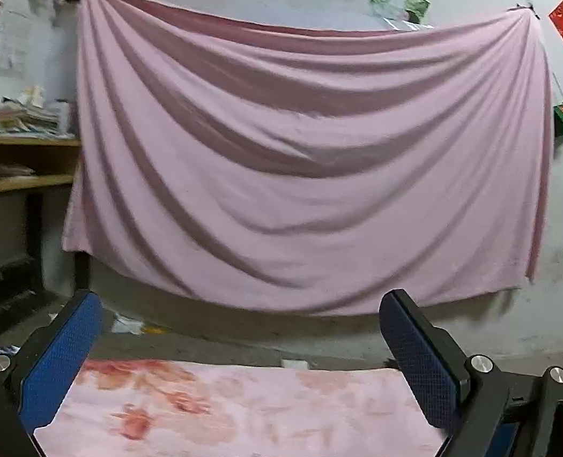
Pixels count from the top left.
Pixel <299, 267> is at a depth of 1075 mm.
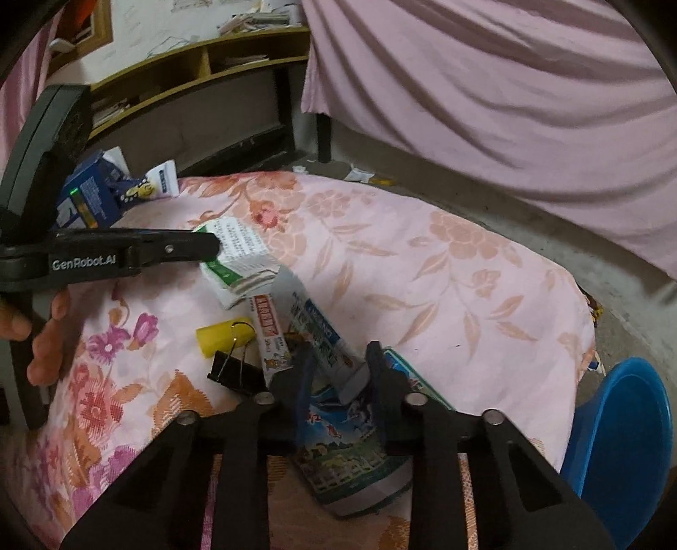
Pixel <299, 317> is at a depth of 135 mm.
